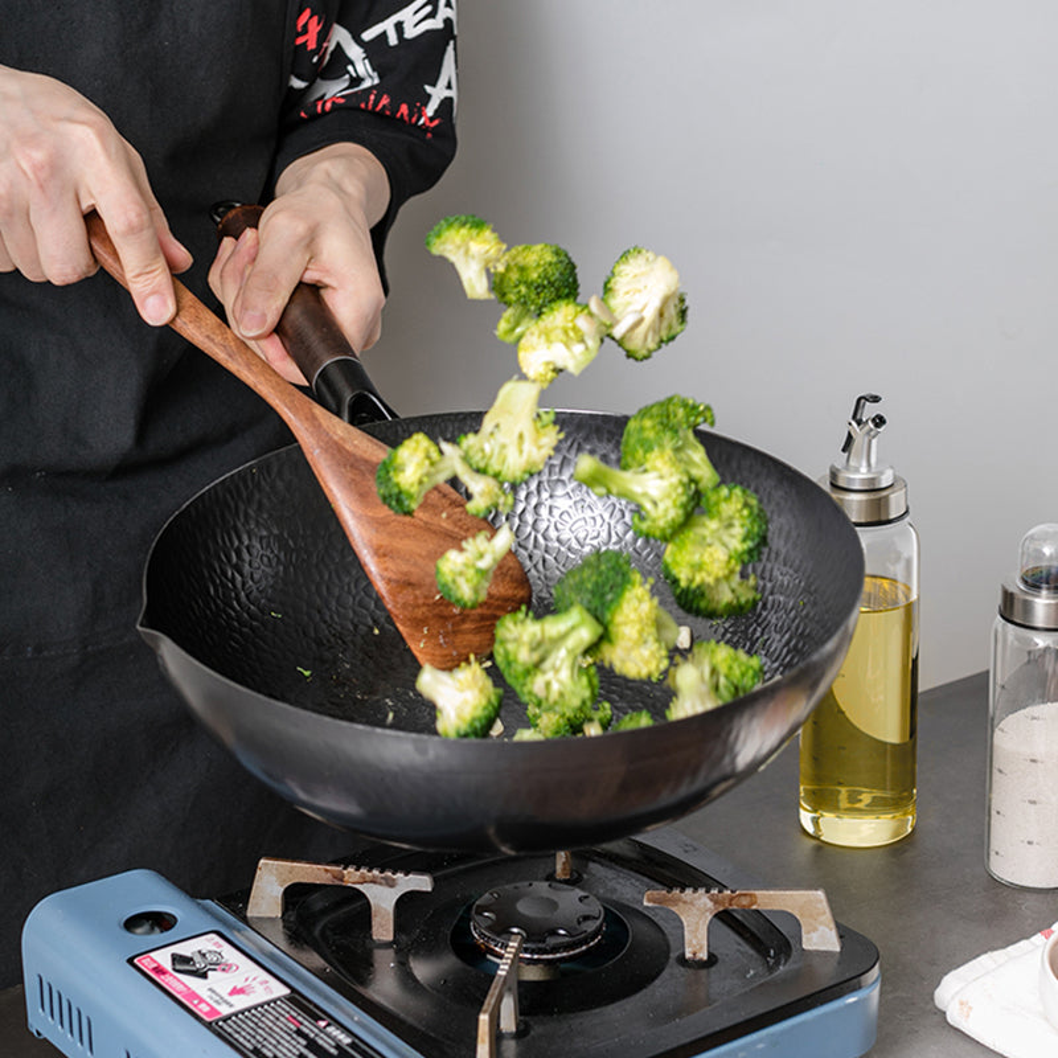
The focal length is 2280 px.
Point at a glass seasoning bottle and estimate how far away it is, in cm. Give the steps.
Pixel: (870, 667)
Edges: (858, 845), (878, 397)
Apparent size = √((878 - 858)² + (845 - 397)²) = 448 px
Actual size ≈ 25.0 cm
Distance = focal length · actual size / apparent size = 2280 · 25.0 / 448 = 127.2 cm
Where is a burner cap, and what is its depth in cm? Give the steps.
Pixel: (538, 919)
Edges: (471, 917), (602, 923)
Apparent size = √((602 - 471)² + (923 - 917)²) = 131 px
Actual size ≈ 6.1 cm
Distance = focal length · actual size / apparent size = 2280 · 6.1 / 131 = 106.2 cm
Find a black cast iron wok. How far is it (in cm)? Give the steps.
Pixel: (357, 676)
Edges: (151, 644), (839, 660)
Apparent size = √((839 - 151)² + (660 - 644)²) = 688 px
Actual size ≈ 31.2 cm
Distance = focal length · actual size / apparent size = 2280 · 31.2 / 688 = 103.4 cm
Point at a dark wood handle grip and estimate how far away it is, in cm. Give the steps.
Pixel: (299, 312)
Edges: (233, 206), (329, 361)
Apparent size = √((329 - 233)² + (361 - 206)²) = 182 px
Actual size ≈ 9.2 cm
Distance = focal length · actual size / apparent size = 2280 · 9.2 / 182 = 115.3 cm
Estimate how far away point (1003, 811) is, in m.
1.237
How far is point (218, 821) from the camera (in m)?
1.416
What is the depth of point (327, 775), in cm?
86.7
